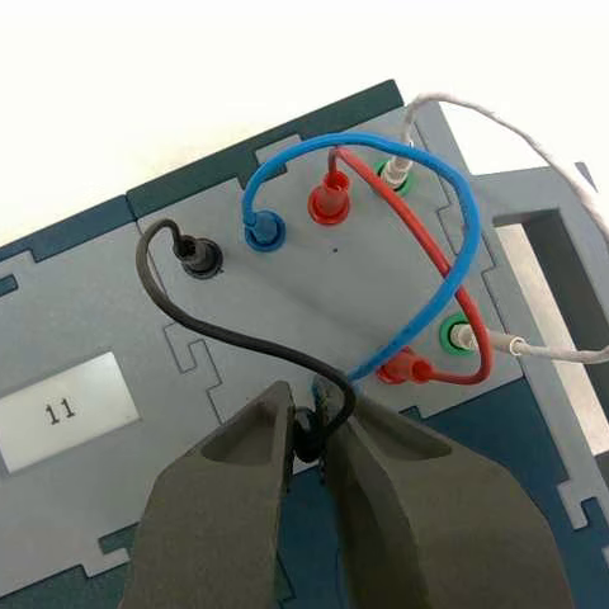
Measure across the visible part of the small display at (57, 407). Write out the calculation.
Real size ≈ 2.6 cm
Endpoints: (45, 378), (75, 447)
Apparent size = sqrt((75 - 45)^2 + (447 - 378)^2) = 75 px
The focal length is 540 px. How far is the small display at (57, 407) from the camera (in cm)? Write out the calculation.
Distance from the camera = focal length * real size / apparent size = 540 * 2.6 / 75 = 18.7 cm
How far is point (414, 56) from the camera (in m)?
0.257
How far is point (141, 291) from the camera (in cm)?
18.5
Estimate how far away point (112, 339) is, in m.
0.185
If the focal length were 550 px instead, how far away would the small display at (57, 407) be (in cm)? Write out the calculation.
Distance from the camera = focal length * real size / apparent size = 550 * 2.6 / 75 = 19.1 cm
